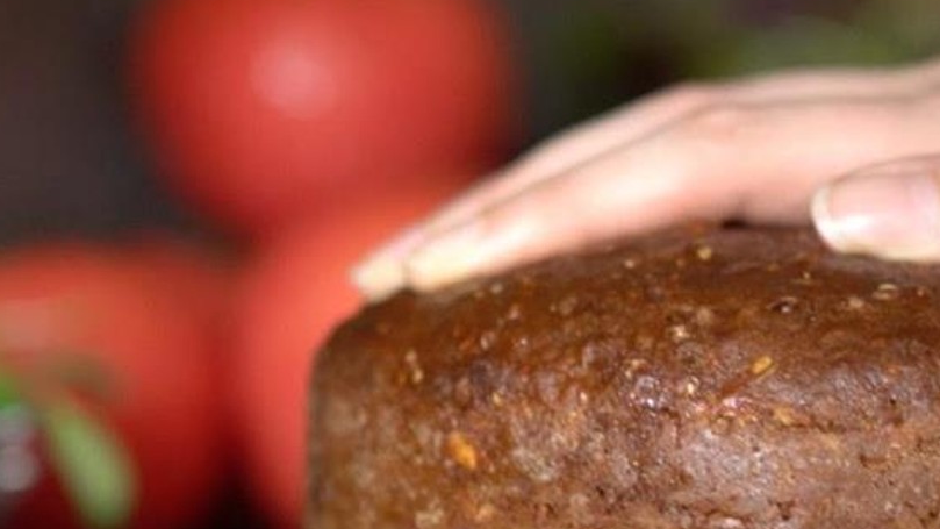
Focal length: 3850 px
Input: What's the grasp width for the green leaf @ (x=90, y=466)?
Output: 0.5 inches
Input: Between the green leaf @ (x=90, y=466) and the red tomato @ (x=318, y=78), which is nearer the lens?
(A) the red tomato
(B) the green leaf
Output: B
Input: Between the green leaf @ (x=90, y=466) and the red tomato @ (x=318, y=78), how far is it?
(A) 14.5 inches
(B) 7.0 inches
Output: B
